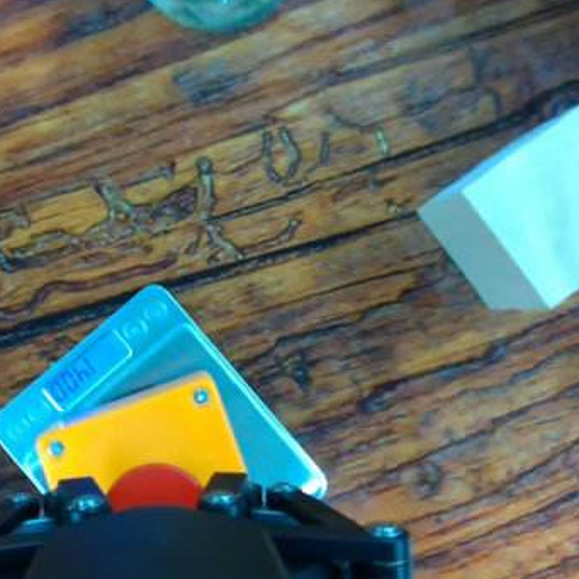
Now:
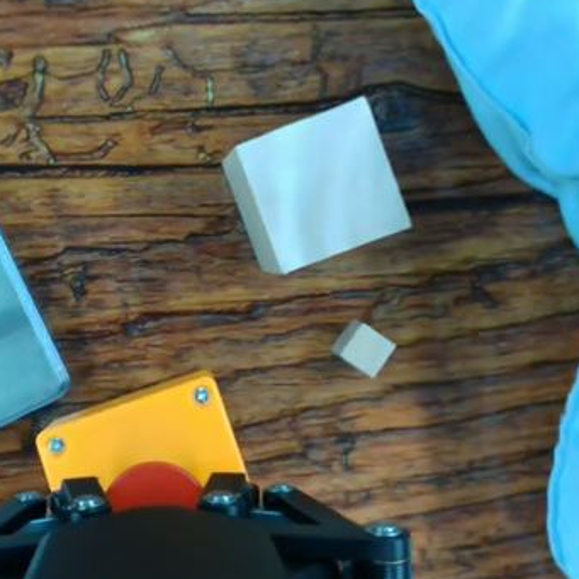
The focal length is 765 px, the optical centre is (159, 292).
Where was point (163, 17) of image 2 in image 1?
[315, 84]
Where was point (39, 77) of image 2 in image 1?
[207, 177]
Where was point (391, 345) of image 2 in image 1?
out of view
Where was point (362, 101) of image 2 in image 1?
[577, 110]
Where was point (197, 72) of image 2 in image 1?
[364, 127]
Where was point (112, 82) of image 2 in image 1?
[280, 161]
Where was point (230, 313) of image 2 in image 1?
[468, 362]
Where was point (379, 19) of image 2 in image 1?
[532, 25]
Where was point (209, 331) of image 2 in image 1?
[452, 387]
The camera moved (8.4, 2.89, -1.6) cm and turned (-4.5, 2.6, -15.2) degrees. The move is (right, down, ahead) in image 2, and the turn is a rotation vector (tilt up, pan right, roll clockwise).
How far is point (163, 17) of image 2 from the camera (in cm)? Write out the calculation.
Same point in image 1: (315, 84)
Lens distortion: small
Corrected for the turn = (315, 84) rotated by (4.5, -2.6, 15.2) degrees = (340, 66)
Disparity in x = 340 − 163 = 177 px
Pixels from centre = 340 − 159 = 181 px
Depth = (focal length × move right − pixels from centre × move ahead) ÷ disparity = (765 × 8.4 − 181 × (-1.6)) ÷ 177 = (6426 − (-289.6)) ÷ 177 = 6715.6 ÷ 177 = 37.9 cm
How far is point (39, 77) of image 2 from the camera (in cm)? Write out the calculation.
Same point in image 1: (207, 177)
Lens distortion: small
Corrected for the turn = (207, 177) rotated by (4.5, -2.6, 15.2) degrees = (210, 128)
Disparity in x = 210 − 39 = 171 px
Pixels from centre = 210 − 159 = 51 px
Depth = (focal length × move right − pixels from centre × move ahead) ÷ disparity = (765 × 8.4 − 51 × (-1.6)) ÷ 171 = (6426 − (-81.6)) ÷ 171 = 6507.6 ÷ 171 = 38.1 cm
